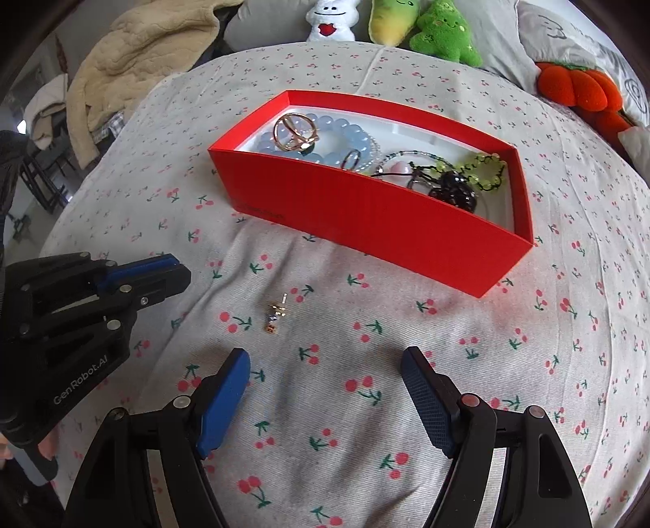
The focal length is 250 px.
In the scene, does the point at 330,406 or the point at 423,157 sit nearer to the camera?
the point at 330,406

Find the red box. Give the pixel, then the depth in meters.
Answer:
[382,219], 0.113 meters

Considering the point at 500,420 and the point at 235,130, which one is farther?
the point at 235,130

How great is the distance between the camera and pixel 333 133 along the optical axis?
0.144 meters

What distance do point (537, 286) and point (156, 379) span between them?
242mm

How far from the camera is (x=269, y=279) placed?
14.0cm

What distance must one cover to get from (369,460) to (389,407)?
27 millimetres

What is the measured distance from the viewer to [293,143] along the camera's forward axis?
13.0 cm

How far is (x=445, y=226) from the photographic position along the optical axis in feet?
0.320

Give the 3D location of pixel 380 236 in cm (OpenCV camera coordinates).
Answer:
(2.8, -2.5, 12.4)

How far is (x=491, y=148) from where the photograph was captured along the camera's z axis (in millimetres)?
121

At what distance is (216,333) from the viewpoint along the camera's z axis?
126 mm

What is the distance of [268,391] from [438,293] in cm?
10.3

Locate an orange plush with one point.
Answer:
[581, 85]

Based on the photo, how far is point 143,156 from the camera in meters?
0.229

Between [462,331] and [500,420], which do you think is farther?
[462,331]

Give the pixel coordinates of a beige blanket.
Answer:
(134, 53)

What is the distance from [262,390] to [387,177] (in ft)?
0.415

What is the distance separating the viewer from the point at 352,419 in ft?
0.336

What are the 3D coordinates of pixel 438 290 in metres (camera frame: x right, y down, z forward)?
(0.063, 0.003, 0.130)
